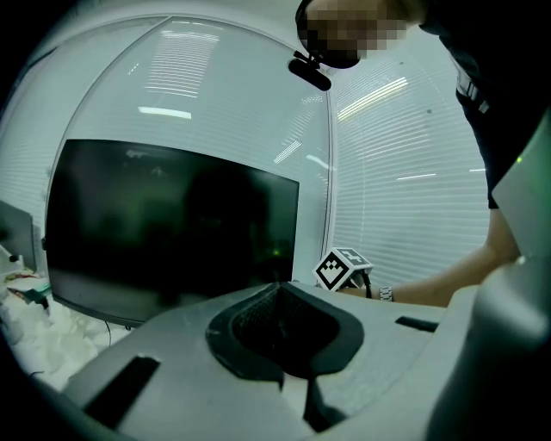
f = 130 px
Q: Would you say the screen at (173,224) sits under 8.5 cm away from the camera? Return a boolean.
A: false
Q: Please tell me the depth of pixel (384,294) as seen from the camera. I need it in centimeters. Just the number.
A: 15.6
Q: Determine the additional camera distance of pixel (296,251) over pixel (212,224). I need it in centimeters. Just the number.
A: 32.5
